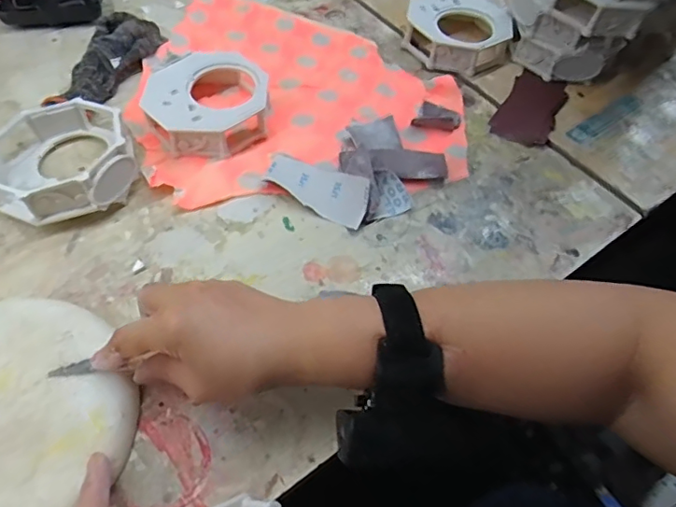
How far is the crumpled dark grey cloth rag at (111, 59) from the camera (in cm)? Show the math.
Opposite edges: (126, 12), (45, 106)
Actual span ≈ 12.9 cm
Span in the image = √((126 - 45)² + (106 - 12)²) = 124 px
Focal length ≈ 550 px
Depth = focal length · actual span / span in the image = 550 · 12.9 / 124 = 57.2 cm
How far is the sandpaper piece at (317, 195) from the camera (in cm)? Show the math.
Opposite edges: (267, 169), (367, 207)
Actual span ≈ 9.5 cm
Span in the image = √((367 - 267)² + (207 - 169)²) = 107 px
Depth = focal length · actual span / span in the image = 550 · 9.5 / 107 = 48.8 cm
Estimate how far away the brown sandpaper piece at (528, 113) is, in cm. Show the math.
Opposite edges: (541, 78), (511, 141)
Actual span ≈ 7.3 cm
Span in the image = √((541 - 511)² + (141 - 78)²) = 70 px
Depth = focal length · actual span / span in the image = 550 · 7.3 / 70 = 57.4 cm
